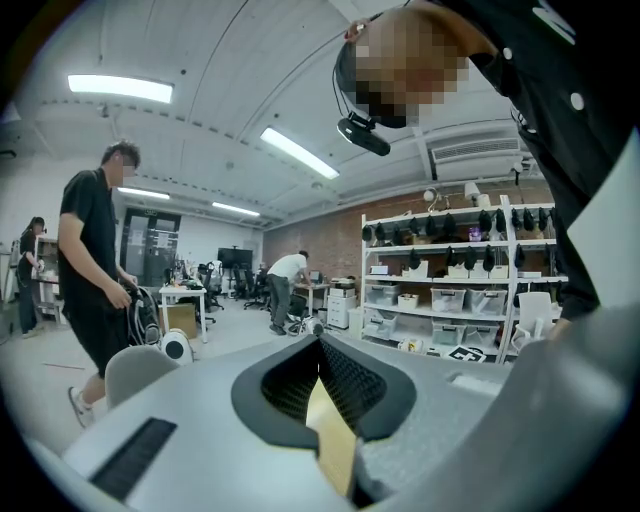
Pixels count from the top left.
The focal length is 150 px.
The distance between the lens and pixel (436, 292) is 160 centimetres.
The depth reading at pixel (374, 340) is 216 centimetres.
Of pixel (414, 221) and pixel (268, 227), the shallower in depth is pixel (414, 221).
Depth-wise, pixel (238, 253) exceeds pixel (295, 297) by 184 centimetres.
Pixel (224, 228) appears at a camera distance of 463 centimetres.
